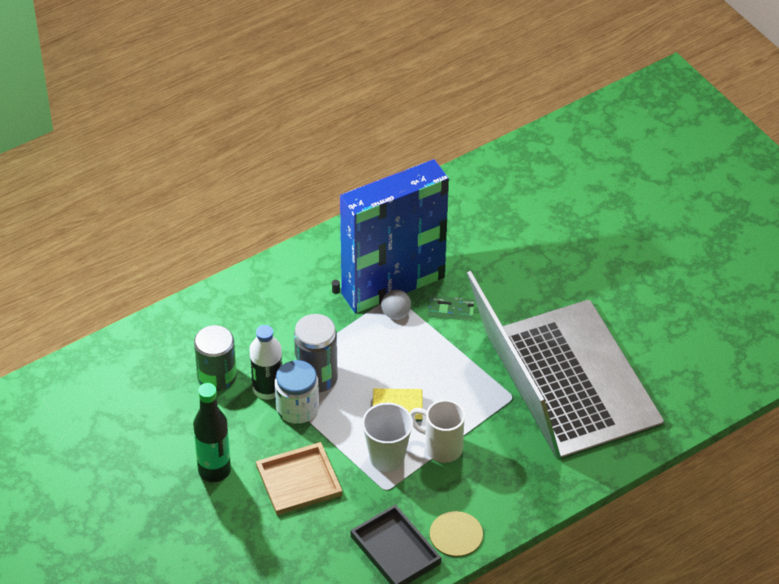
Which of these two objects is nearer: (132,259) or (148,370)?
(148,370)

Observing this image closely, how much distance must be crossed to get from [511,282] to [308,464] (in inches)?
23.00

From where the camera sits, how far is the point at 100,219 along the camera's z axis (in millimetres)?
5347

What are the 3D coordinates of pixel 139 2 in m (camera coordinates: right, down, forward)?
(-0.674, -0.781, 5.865)

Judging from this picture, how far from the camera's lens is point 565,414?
3996 millimetres

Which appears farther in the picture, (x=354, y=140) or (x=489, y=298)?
(x=354, y=140)

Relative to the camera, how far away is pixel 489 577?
4.675 metres

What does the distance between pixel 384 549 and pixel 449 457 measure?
224 millimetres

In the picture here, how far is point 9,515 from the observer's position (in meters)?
3.858

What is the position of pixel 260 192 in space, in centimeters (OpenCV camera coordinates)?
(-32.2, -24.8, 541.0)

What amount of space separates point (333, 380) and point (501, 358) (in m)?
0.320

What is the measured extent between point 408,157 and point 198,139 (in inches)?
21.20

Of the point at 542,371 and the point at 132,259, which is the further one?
the point at 132,259

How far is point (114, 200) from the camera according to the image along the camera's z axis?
538.9 centimetres

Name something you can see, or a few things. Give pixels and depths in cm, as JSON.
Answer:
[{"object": "jar", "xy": [297, 392], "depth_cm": 391.9}, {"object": "tray", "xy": [299, 478], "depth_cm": 391.0}]

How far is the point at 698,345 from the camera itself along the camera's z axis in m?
4.124

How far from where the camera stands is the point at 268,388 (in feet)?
13.136

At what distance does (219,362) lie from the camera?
3976 millimetres
